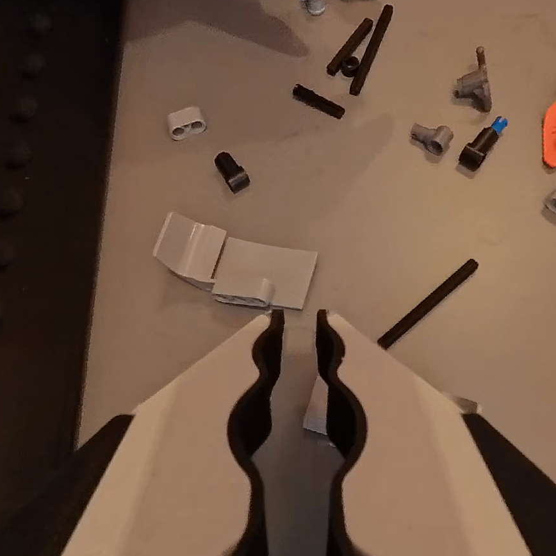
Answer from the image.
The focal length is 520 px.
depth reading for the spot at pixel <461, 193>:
20.5 cm
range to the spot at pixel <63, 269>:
19.7 cm
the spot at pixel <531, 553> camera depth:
6.3 cm
